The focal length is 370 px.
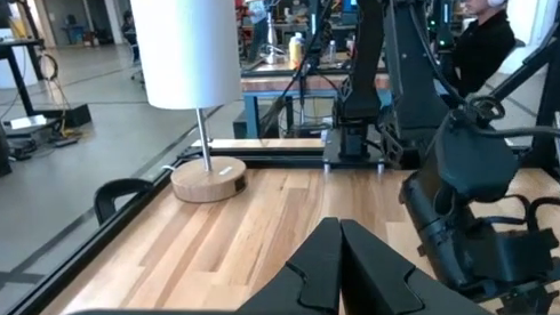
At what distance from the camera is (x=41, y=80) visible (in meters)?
4.80

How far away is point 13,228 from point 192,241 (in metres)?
2.42

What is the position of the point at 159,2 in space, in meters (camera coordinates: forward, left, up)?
(0.539, 0.167, 0.216)

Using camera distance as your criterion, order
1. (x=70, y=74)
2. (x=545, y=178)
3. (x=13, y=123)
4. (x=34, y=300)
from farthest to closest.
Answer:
(x=70, y=74)
(x=13, y=123)
(x=545, y=178)
(x=34, y=300)

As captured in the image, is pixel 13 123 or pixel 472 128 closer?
pixel 472 128

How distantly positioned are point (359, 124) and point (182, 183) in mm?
354

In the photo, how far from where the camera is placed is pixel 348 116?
706mm

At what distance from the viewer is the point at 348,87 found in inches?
26.45

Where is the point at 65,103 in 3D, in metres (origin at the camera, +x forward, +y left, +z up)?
(4.597, 2.540, 0.640)

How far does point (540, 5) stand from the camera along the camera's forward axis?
390.5 cm

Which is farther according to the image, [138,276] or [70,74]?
[70,74]

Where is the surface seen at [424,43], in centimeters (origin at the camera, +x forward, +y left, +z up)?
(39.9, -15.8, 12.4)

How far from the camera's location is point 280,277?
7.0cm

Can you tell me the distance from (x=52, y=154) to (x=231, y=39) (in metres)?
3.69

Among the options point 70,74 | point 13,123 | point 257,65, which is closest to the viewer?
point 257,65

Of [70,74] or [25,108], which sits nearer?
[25,108]

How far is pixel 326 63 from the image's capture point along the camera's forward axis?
181.2 cm

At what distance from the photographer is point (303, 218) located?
58.2 cm

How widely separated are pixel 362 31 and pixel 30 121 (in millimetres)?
4142

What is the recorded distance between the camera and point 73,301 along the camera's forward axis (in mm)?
448

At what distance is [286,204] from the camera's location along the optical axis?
0.63m

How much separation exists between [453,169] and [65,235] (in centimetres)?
246.2

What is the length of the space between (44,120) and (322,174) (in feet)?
13.05
